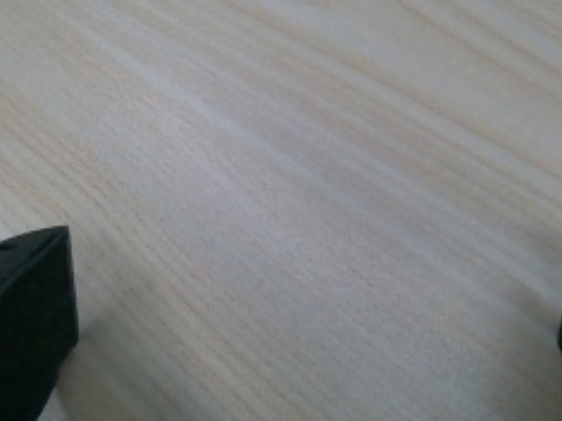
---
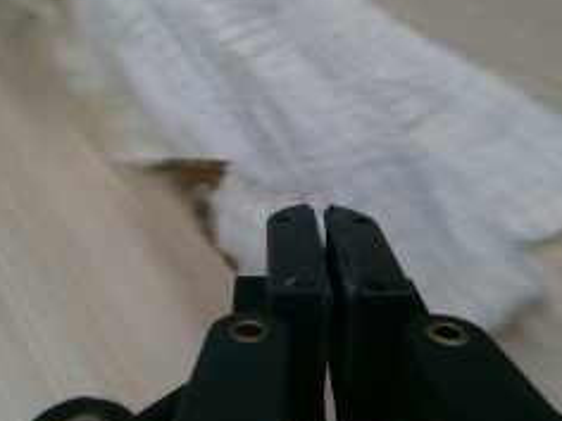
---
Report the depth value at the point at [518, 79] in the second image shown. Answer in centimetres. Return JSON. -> {"value_cm": 23.8}
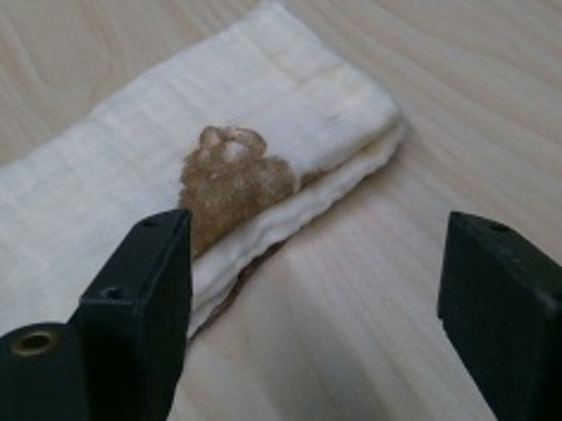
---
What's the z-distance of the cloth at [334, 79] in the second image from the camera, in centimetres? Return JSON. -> {"value_cm": 23.6}
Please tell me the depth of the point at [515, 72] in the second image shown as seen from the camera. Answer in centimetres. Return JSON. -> {"value_cm": 24.1}
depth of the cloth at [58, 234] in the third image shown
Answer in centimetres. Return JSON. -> {"value_cm": 15.6}
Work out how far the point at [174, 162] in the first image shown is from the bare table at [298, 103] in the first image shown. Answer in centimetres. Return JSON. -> {"value_cm": 3.3}
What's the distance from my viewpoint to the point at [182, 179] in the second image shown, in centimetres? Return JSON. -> {"value_cm": 20.1}
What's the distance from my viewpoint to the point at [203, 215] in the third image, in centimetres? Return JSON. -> {"value_cm": 14.8}
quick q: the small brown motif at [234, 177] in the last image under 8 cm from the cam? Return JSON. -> {"value": false}
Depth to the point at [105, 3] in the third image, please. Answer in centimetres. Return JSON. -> {"value_cm": 21.0}
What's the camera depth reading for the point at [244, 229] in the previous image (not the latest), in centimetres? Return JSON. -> {"value_cm": 18.0}
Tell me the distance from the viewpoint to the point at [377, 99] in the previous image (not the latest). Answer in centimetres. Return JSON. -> {"value_cm": 22.9}
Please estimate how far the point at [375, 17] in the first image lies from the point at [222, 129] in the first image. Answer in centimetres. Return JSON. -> {"value_cm": 5.3}
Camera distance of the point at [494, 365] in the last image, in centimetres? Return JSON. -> {"value_cm": 8.1}
